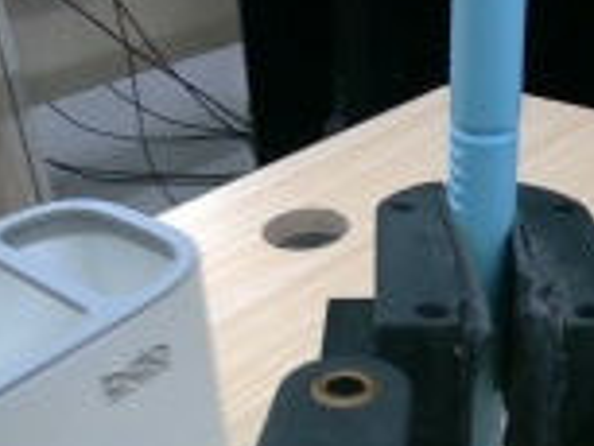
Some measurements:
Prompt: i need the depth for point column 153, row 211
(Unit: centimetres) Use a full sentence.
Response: In camera coordinates, point column 153, row 211 has a depth of 196.6 cm.

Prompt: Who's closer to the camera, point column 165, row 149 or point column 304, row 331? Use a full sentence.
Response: Of point column 165, row 149 and point column 304, row 331, the camera is closer to point column 304, row 331.

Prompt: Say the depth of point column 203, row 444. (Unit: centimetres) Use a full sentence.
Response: The distance between the camera and point column 203, row 444 comes out to 25.7 cm.

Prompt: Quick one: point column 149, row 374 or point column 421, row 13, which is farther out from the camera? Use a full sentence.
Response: Out of point column 421, row 13 and point column 149, row 374, the one further from the camera is point column 421, row 13.

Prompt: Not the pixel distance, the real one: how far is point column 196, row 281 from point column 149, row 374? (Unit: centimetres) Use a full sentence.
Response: The straight-line distance between point column 196, row 281 and point column 149, row 374 is 2.8 cm.

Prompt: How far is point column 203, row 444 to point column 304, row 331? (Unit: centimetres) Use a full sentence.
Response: The actual distance between point column 203, row 444 and point column 304, row 331 is close to 14.4 cm.

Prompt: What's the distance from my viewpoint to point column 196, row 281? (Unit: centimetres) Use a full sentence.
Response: In camera coordinates, point column 196, row 281 has a depth of 24.2 cm.

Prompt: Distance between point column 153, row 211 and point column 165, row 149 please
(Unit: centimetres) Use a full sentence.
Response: Between point column 153, row 211 and point column 165, row 149, the distance is 26.3 cm.

